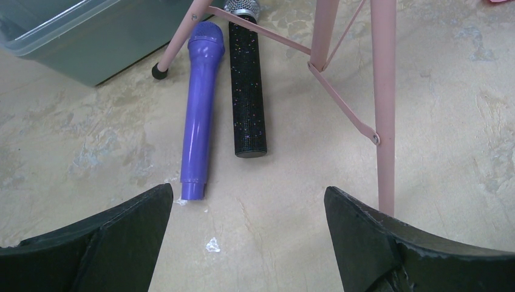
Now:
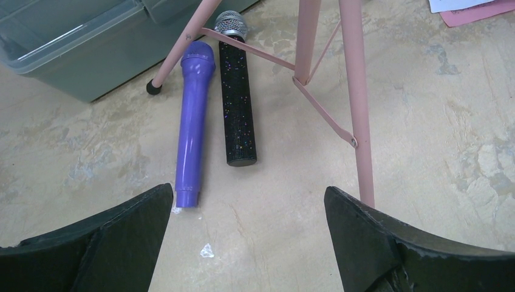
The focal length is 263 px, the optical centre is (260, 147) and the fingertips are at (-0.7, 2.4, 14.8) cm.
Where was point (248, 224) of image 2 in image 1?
[256, 219]
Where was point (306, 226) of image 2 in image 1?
[317, 223]
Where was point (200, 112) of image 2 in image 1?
[208, 99]
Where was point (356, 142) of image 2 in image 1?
[379, 138]
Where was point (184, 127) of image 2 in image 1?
[191, 115]
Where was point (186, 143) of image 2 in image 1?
[192, 132]
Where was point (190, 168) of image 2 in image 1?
[197, 159]
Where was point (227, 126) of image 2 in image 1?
[236, 114]
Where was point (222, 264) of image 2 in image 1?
[228, 260]
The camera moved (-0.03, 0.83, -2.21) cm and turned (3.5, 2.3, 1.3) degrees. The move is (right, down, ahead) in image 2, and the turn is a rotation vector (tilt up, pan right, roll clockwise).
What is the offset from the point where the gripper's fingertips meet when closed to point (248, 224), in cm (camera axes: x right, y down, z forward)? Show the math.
In image 1: (256, 219)
Lens distortion: small
With the camera's turn undone = (256, 219) rotated by (-3.5, -2.3, -1.3) degrees = (247, 237)
Parallax in y = 237 − 224 = 13 px
Pixels from centre = 237 − 147 = 90 px
Depth = (focal length × move down − pixels from centre × move ahead) ÷ parallax = (263 × 0.83 − 90 × (-2.21)) ÷ 13 = (218.29 − (-198.9)) ÷ 13 = 417.19 ÷ 13 = 32.1 cm
Right of the camera = (x − centre x) × depth ÷ focal length = (248 − 260) × 32.1 ÷ 263 = -1.5 cm
Down from the camera = (y − centre y) × depth ÷ focal length = (224 − 147) × 32.1 ÷ 263 = 9.4 cm
Offset = (right, down, depth) − fingertips = (-1.5, 9.4, 32.1) − (-0.7, 2.4, 14.8) = (-0.8, 7.0, 17.3) cm
Would the fingertips close on that exact spot? no
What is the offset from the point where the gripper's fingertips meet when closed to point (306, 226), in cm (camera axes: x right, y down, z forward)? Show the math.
In image 1: (317, 223)
Lens distortion: small
With the camera's turn undone = (317, 223) rotated by (-3.5, -2.3, -1.3) degrees = (309, 239)
Parallax in y = 239 − 226 = 13 px
Pixels from centre = 239 − 147 = 92 px
Depth = (focal length × move down − pixels from centre × move ahead) ÷ parallax = (263 × 0.83 − 92 × (-2.21)) ÷ 13 = (218.29 − (-203.32)) ÷ 13 = 421.61 ÷ 13 = 32.4 cm
Right of the camera = (x − centre x) × depth ÷ focal length = (306 − 260) × 32.4 ÷ 263 = 5.7 cm
Down from the camera = (y − centre y) × depth ÷ focal length = (226 − 147) × 32.4 ÷ 263 = 9.7 cm
Offset = (right, down, depth) − fingertips = (5.7, 9.7, 32.4) − (-0.7, 2.4, 14.8) = (6.4, 7.3, 17.6) cm
Would the fingertips close on that exact spot? no
